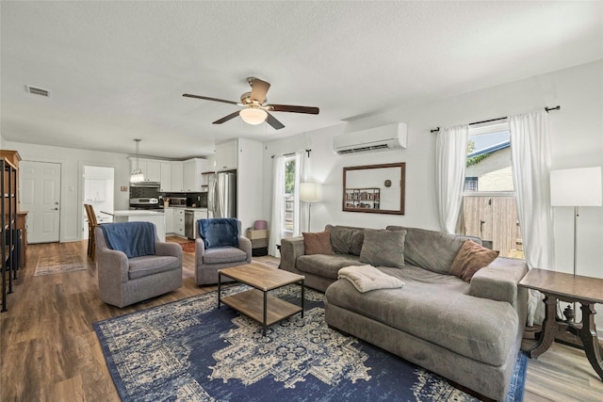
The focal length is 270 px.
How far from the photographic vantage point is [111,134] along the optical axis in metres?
5.29

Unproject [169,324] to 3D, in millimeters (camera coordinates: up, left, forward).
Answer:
(-1200, 1287, 2586)

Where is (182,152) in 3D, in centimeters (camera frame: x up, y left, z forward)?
(135, 336, 749)

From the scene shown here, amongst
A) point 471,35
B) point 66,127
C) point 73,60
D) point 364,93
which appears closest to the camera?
point 471,35

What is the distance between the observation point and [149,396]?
166 cm

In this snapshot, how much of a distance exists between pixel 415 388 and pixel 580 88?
119 inches

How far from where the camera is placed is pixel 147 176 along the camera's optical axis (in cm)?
781

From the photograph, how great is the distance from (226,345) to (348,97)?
9.74 ft

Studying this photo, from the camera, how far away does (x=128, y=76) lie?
2.73 meters

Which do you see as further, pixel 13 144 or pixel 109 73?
pixel 13 144

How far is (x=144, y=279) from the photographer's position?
3061 millimetres

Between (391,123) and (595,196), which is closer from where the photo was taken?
(595,196)

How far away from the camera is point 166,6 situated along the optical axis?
1733mm

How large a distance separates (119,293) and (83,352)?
81 centimetres

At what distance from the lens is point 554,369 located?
6.56 feet

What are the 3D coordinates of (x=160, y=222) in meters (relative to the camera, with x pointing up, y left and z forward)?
(-0.44, 2.86, 5.40)

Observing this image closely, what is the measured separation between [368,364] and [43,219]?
8.21 metres

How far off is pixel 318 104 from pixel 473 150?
1982 mm

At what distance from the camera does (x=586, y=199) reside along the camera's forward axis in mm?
2156

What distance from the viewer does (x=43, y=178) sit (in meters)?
6.48

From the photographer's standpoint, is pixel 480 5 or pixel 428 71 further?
pixel 428 71

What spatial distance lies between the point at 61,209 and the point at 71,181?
2.44ft

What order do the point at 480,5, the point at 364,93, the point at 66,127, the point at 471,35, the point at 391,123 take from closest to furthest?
the point at 480,5 → the point at 471,35 → the point at 364,93 → the point at 391,123 → the point at 66,127
